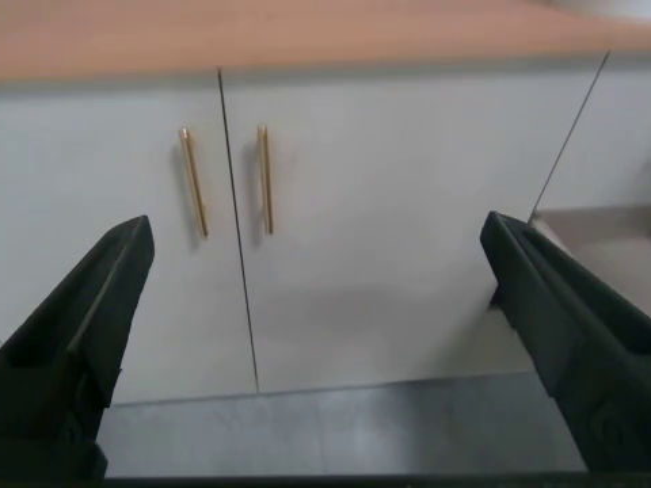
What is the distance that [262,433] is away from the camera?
38.29 inches

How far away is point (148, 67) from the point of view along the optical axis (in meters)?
0.407

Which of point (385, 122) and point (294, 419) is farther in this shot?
point (294, 419)

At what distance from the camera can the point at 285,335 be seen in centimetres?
77.3

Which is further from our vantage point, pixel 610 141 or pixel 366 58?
pixel 610 141

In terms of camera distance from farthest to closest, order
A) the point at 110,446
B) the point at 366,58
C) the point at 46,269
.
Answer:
the point at 110,446, the point at 46,269, the point at 366,58

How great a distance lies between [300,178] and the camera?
53.7 cm

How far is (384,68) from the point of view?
45.4 centimetres

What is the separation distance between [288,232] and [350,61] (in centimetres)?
24.2

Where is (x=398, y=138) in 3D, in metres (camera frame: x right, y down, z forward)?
(0.082, -0.122, 0.518)

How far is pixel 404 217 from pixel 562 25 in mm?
277

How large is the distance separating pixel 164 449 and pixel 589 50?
3.303ft

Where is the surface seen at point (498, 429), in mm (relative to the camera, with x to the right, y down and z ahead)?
(383, 412, 1008)

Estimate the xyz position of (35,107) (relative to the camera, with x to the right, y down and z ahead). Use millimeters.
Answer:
(-291, -138, 418)

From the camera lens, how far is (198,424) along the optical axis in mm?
974

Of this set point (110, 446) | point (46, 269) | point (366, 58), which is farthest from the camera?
point (110, 446)

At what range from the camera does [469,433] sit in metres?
0.999

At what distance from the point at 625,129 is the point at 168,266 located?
24.22 inches

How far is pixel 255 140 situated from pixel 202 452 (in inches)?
29.49

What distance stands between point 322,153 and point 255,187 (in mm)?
91

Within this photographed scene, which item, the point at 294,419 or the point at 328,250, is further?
the point at 294,419

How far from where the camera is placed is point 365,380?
93.3cm

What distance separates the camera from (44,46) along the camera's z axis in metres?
0.408
